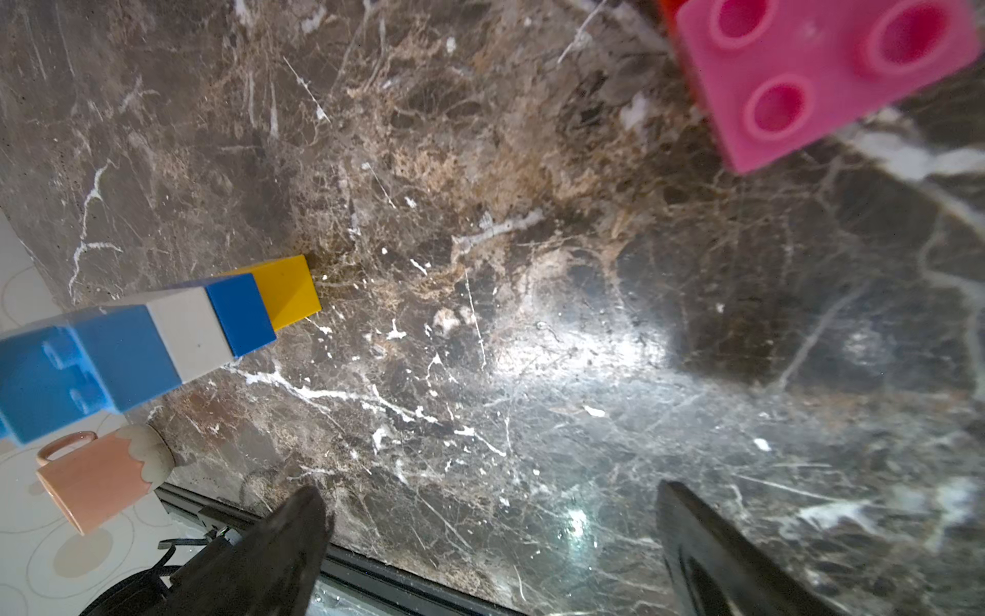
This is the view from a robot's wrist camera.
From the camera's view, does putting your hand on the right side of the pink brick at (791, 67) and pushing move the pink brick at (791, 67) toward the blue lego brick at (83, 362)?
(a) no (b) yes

b

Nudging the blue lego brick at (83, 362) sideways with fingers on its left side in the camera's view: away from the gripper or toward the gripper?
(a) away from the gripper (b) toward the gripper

b

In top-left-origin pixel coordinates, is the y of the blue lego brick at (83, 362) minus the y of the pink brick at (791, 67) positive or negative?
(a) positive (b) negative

a

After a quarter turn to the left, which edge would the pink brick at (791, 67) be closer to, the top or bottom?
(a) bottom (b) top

b

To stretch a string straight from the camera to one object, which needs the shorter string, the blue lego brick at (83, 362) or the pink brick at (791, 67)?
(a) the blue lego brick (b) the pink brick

b

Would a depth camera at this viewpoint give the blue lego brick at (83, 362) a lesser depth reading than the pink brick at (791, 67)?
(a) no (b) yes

a

